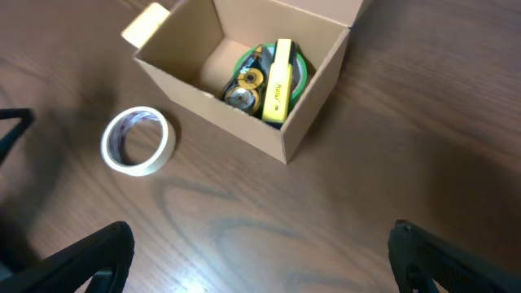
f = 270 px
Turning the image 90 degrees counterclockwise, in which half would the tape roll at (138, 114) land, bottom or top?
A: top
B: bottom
B
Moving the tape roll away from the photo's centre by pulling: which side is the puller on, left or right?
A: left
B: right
A
